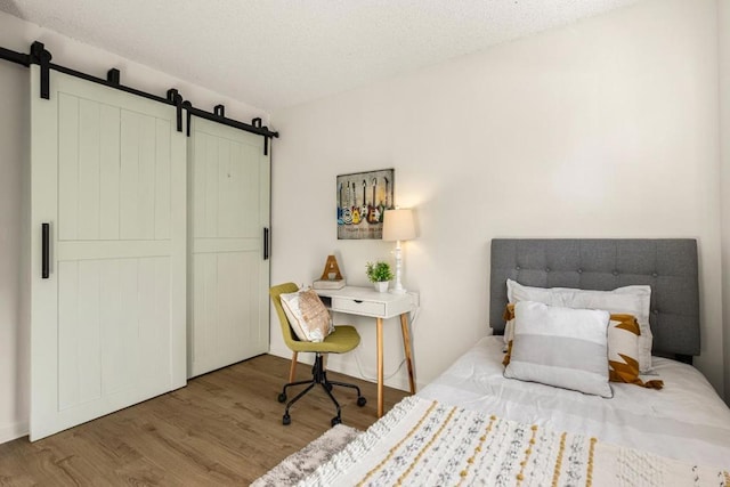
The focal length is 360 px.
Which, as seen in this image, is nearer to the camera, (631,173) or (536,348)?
(536,348)

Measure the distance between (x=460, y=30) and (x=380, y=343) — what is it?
2.08 meters

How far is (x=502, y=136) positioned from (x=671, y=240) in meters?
1.12

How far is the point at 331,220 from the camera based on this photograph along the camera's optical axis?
3301mm

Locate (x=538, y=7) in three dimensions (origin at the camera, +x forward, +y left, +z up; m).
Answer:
(2.07, -0.99, 1.34)

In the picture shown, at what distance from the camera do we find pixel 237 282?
346 centimetres

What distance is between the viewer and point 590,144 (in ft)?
7.08

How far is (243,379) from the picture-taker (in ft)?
10.1

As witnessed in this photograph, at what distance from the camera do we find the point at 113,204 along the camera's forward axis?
251 cm

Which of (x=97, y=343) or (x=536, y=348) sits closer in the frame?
(x=536, y=348)

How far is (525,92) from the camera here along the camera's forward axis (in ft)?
7.81

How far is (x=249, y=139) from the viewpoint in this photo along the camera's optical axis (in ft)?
11.6

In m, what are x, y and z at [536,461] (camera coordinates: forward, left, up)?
(1.02, -0.48, -0.61)

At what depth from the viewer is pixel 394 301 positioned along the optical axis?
2512mm

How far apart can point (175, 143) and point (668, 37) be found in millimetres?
3252

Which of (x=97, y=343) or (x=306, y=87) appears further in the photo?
(x=306, y=87)

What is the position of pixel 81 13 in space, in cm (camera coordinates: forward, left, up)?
(214, 167, 135)

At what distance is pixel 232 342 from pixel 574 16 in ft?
11.8

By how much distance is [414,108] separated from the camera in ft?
9.31

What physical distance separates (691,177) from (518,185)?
854 mm

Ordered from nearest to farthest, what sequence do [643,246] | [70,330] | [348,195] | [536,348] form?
[536,348]
[643,246]
[70,330]
[348,195]

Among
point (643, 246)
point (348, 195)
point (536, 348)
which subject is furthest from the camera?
point (348, 195)

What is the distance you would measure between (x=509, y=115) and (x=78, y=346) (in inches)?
126
